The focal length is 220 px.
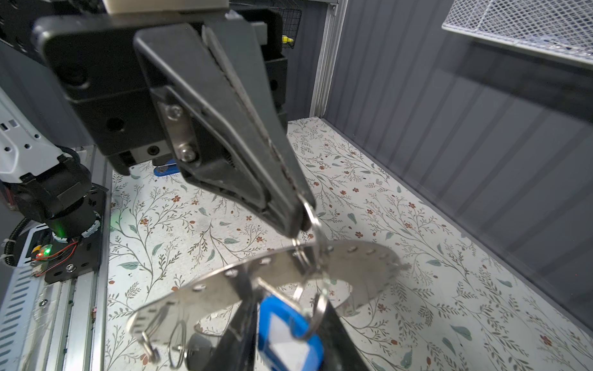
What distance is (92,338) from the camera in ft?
0.986

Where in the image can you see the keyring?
[321, 245]

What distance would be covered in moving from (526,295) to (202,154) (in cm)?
62.8

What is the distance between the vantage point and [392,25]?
593 mm

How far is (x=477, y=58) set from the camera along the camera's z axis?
1.523ft

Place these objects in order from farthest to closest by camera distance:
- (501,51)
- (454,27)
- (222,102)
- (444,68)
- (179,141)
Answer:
(444,68), (501,51), (454,27), (179,141), (222,102)

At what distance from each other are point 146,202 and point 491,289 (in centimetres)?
73.3

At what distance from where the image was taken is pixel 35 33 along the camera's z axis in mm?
65

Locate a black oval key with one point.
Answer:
[198, 348]

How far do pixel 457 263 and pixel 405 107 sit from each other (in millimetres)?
392

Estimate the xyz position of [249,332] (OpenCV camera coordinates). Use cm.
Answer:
(-1.5, 4.4, 7.0)

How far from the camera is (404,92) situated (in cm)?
61.3

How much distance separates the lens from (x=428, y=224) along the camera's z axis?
54.0cm

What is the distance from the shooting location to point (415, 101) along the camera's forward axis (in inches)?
23.40

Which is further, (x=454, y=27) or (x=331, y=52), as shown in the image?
(x=331, y=52)

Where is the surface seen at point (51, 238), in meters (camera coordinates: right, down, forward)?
(-0.456, 0.092, 0.381)

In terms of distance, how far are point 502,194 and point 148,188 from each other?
0.801 meters

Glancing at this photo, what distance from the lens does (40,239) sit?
38.1cm

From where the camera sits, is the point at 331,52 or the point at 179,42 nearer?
the point at 179,42
